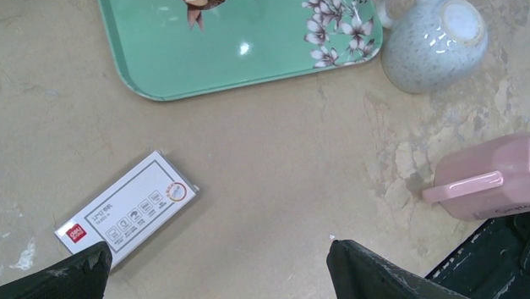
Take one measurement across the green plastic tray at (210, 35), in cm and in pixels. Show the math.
Actual size ≈ 30.4 cm
Opposite edges: (109, 40), (381, 40)
Apparent size = 381 - 109 = 272 px
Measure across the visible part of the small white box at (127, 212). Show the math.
Actual size ≈ 5.3 cm
Opposite edges: (108, 189), (147, 236)
Apparent size = sqrt((147 - 108)^2 + (236 - 189)^2) = 61 px
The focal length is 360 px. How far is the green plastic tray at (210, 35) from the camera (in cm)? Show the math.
Depth = focal length * actual size / apparent size = 360 * 30.4 / 272 = 40.2 cm
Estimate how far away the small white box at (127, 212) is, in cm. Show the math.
Depth = focal length * actual size / apparent size = 360 * 5.3 / 61 = 31.3 cm
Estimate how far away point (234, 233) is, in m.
0.36
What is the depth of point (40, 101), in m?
0.35
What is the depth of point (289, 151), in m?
0.39
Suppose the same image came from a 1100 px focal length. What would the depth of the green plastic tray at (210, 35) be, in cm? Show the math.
Depth = focal length * actual size / apparent size = 1100 * 30.4 / 272 = 122.9 cm
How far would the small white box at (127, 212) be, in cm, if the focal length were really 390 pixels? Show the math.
Depth = focal length * actual size / apparent size = 390 * 5.3 / 61 = 33.9 cm
